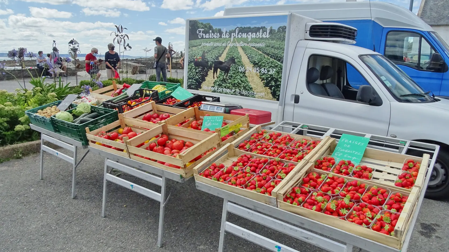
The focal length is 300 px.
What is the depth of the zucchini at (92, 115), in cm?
438.7
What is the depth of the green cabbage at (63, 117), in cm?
429.3
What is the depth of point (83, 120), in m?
4.223
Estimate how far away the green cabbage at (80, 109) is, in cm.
453.9
